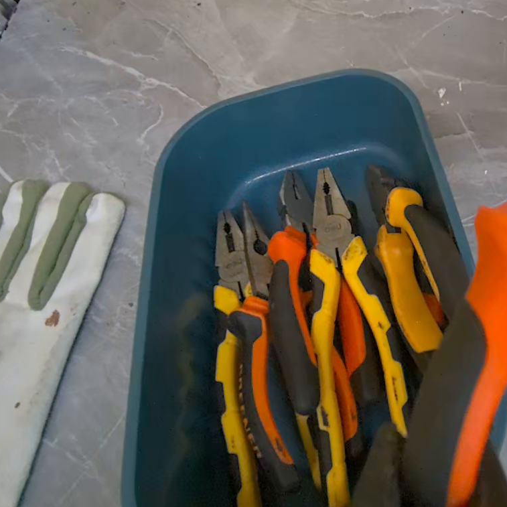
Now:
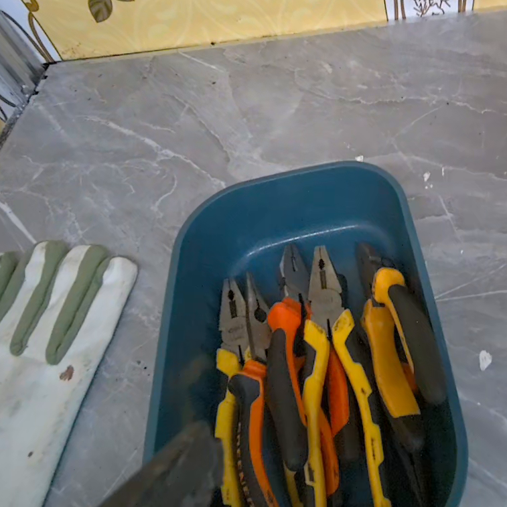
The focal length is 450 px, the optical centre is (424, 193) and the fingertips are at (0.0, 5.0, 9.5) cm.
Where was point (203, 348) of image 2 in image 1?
[199, 286]
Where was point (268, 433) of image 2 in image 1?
[274, 375]
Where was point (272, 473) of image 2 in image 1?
[280, 418]
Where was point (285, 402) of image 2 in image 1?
[292, 340]
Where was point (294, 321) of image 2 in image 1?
[298, 251]
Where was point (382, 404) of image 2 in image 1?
[403, 339]
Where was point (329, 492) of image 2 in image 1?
[346, 437]
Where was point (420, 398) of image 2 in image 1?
[446, 331]
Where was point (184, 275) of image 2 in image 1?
[169, 205]
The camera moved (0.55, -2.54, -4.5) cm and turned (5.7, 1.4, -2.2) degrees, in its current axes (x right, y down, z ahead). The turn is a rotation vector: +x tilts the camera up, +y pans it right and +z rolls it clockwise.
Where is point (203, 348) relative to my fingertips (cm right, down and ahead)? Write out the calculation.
Same point in image 1: (199, 286)
Lens distortion: small
Without the rotation = (199, 286) rotated by (-5.7, -1.4, 2.2) degrees = (175, 326)
Disparity in x = 175 - 203 = -28 px
Pixels from centre = 175 - 424 = -249 px
Depth = (focal length · move right - pixels from centre · move ahead) / disparity = (450 · 0.55 - (-249) · (-4.5)) / (-28) = (247.5 - 1120.5) / (-28) = -873 / (-28) = 31.2 cm
Right of the camera ≈ -15.3 cm
Down from the camera ≈ 10.1 cm
Offset = (right, down, depth) - fingertips = (-15.3, 10.1, 31.2) - (0.0, 5.0, 9.5) = (-15.3, 5.1, 21.7) cm
Between the fingers? no
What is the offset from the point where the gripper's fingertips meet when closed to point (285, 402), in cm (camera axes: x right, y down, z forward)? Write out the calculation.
Same point in image 1: (292, 340)
Lens distortion: small
Without the rotation = (292, 340) rotated by (-5.7, -1.4, 2.2) degrees = (268, 387)
Disparity in x = 268 - 285 = -17 px
Pixels from centre = 268 - 424 = -156 px
Depth = (focal length · move right - pixels from centre · move ahead) / disparity = (450 · 0.55 - (-156) · (-4.5)) / (-17) = (247.5 - 702) / (-17) = -454.5 / (-17) = 26.7 cm
Right of the camera ≈ -8.3 cm
Down from the camera ≈ 11.6 cm
Offset = (right, down, depth) - fingertips = (-8.3, 11.6, 26.7) - (0.0, 5.0, 9.5) = (-8.3, 6.6, 17.2) cm
Between the fingers? no
